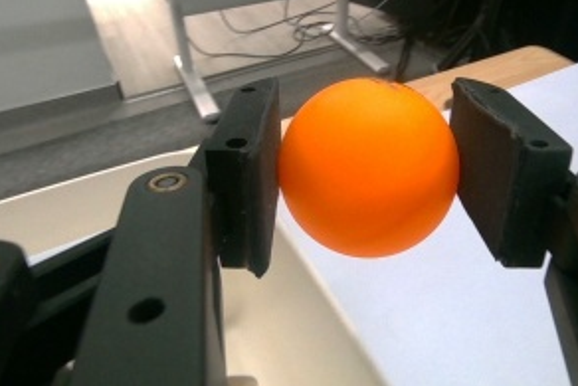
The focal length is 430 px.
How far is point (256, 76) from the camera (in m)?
1.91
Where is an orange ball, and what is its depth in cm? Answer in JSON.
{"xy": [369, 151], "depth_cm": 9.4}
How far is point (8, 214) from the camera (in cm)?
19.6
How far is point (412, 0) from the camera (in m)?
1.97
